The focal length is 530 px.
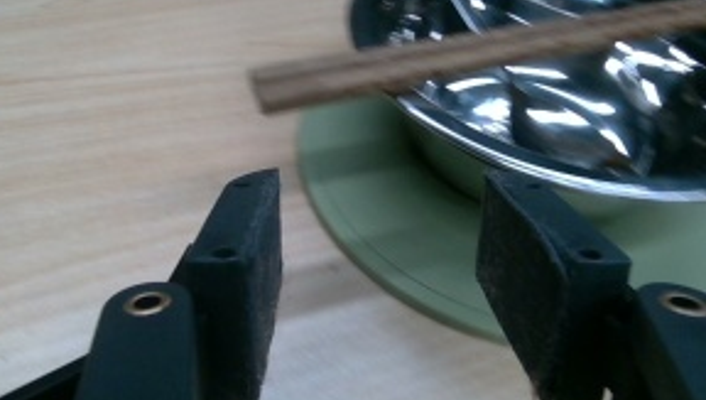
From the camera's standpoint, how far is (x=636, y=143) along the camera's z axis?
0.590 feet

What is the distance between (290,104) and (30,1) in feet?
0.634

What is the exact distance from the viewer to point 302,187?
0.593ft

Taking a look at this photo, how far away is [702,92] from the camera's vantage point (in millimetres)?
174

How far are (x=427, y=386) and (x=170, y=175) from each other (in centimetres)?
10.7

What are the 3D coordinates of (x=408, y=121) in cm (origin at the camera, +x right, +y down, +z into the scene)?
(2.0, -2.9, 19.8)

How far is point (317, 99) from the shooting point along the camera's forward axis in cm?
12.3

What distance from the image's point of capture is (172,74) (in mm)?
214

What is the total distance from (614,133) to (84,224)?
0.176m

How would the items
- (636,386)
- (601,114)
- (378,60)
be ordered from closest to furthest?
1. (636,386)
2. (378,60)
3. (601,114)

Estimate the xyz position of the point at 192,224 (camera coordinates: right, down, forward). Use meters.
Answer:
(-0.051, 0.008, 0.167)

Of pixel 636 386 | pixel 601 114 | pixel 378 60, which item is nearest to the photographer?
pixel 636 386

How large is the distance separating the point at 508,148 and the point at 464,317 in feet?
0.183

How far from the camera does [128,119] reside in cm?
19.5

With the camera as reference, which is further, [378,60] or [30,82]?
[30,82]

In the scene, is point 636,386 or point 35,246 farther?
point 35,246

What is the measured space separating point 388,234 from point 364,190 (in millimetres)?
19

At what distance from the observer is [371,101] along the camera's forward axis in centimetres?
20.7

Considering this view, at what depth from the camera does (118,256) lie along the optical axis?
0.157 m

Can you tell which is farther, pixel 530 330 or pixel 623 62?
pixel 623 62

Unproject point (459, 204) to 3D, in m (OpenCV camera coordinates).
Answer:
(0.035, 0.001, 0.177)

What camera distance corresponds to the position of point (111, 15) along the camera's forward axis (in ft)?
0.775

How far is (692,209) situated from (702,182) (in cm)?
7.2
